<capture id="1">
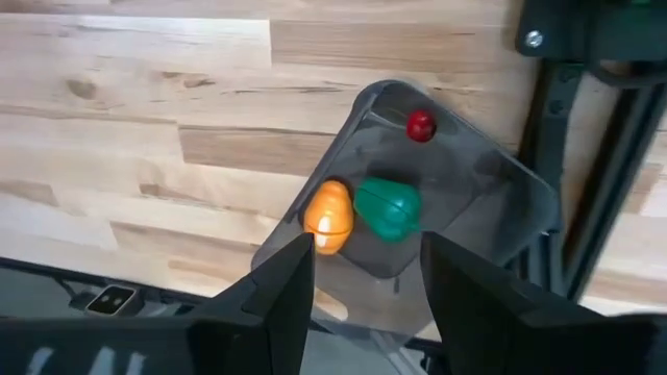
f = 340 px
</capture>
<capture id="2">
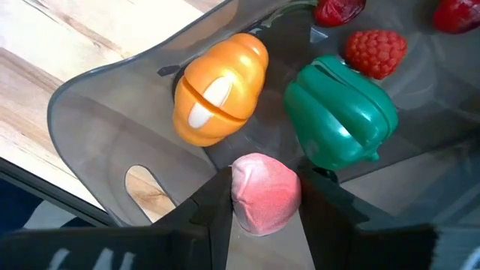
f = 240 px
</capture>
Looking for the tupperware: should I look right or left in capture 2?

Right.

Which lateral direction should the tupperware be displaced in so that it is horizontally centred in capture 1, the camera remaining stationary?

Left.

